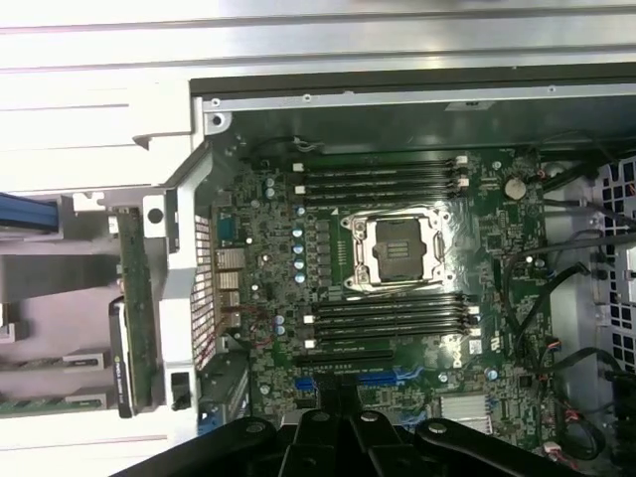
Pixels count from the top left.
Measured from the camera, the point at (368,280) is 35.7 centimetres away.
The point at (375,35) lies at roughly 38.8 centimetres from the camera.
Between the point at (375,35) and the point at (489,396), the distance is 36.5 centimetres.
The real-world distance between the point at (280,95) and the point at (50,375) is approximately 34.0 centimetres.
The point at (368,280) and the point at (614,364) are 24.1 centimetres apart.
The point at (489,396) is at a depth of 36.0 centimetres.
